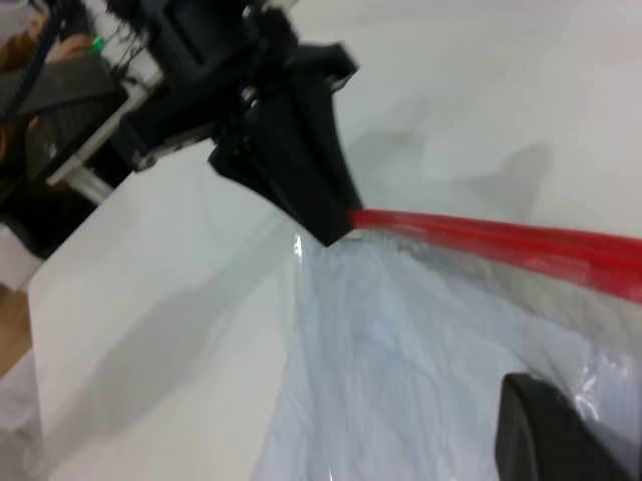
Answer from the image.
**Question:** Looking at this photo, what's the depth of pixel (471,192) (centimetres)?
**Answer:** 41.3

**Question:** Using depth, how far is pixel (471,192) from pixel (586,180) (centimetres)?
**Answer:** 7.2

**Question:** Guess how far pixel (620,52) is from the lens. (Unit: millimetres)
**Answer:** 411

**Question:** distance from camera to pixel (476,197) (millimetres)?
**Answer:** 409

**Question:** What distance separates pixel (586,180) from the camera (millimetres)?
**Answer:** 370

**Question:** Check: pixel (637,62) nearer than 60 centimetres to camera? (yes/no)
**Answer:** yes

